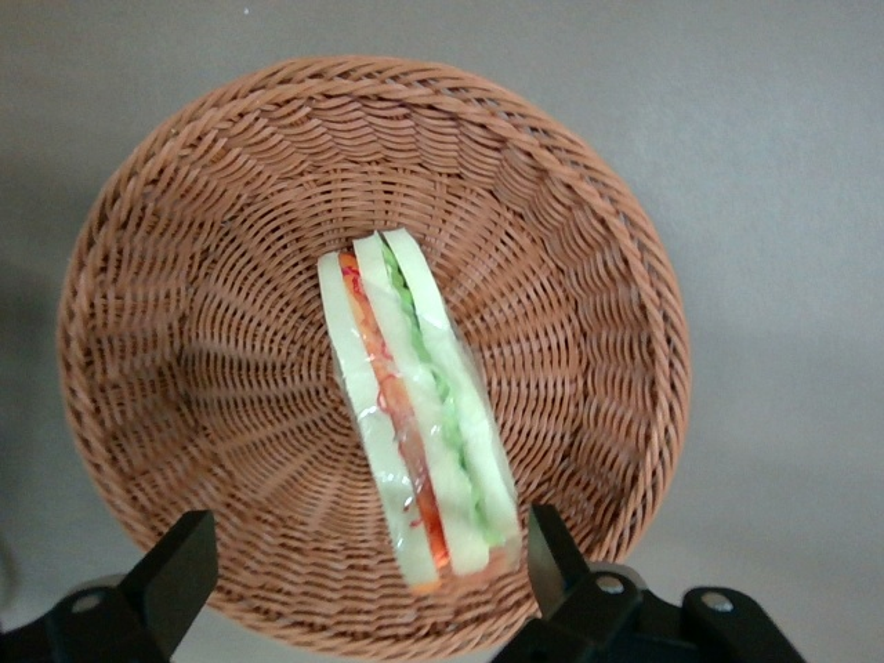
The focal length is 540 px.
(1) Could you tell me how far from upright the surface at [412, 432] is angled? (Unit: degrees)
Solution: 50
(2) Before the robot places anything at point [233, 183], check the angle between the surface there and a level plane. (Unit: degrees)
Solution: 62
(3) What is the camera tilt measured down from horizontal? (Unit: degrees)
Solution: 76
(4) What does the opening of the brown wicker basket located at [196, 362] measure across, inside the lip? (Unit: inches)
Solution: 10.7
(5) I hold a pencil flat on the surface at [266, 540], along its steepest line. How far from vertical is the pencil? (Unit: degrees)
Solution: 33
